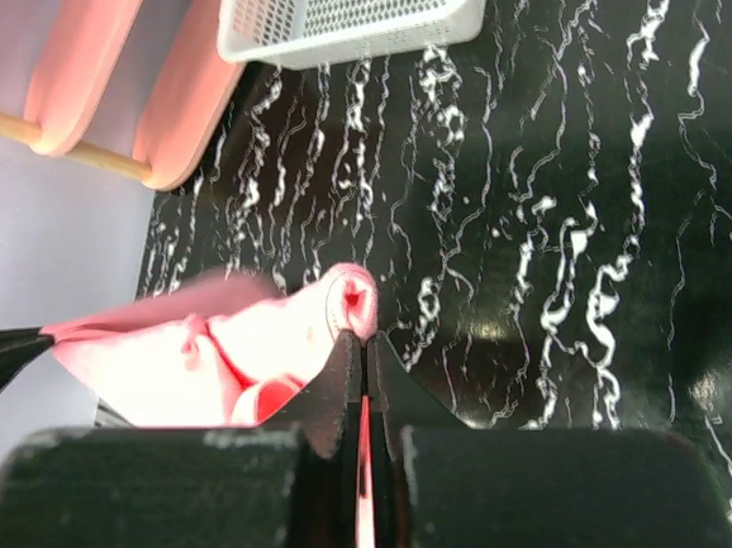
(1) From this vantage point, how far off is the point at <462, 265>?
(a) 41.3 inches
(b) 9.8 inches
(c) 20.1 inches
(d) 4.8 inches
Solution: c
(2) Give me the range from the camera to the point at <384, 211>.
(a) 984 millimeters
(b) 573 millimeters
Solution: b
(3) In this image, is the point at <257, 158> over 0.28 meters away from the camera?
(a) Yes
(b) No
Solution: a
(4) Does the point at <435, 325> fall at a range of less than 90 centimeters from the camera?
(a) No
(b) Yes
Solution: b
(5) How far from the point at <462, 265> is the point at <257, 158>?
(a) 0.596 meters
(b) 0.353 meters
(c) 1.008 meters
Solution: b
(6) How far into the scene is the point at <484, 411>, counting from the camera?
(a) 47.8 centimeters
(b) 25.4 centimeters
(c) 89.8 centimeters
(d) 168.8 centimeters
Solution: a
